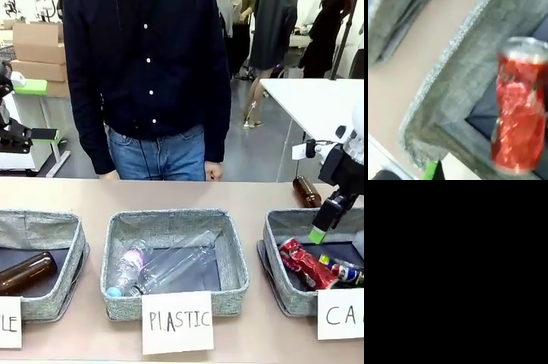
Question: Find the depth of the basket @ x=454, y=88. [centimeters] Digits only.
Answer: 28

Question: Which one is closer up, the red can @ x=521, y=105 or pixel x=377, y=171?
Answer: red can @ x=521, y=105

Question: What's the camera depth reading for pixel x=376, y=170 (centimeters)? Digits only.
Answer: 56

Question: How far away from the viewer does pixel x=536, y=127 sit (centimeters)? Digits only.
Answer: 22

